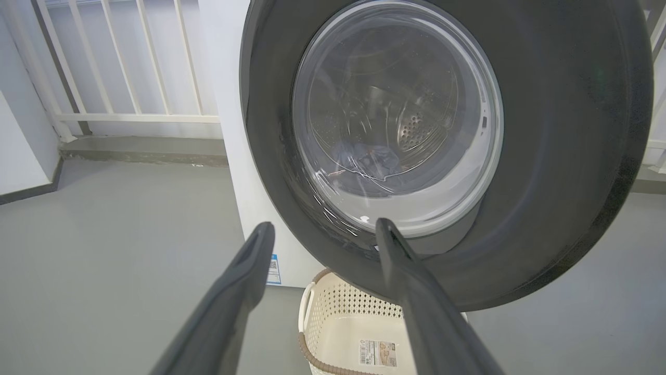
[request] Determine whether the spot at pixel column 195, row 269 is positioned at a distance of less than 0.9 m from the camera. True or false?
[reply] True
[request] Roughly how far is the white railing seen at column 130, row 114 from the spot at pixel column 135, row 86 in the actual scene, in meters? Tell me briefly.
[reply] Somewhere around 0.135 m.
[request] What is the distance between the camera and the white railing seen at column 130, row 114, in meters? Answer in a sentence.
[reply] The depth is 1.138 m.
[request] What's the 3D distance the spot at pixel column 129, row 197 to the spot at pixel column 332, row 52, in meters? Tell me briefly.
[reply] 0.967 m
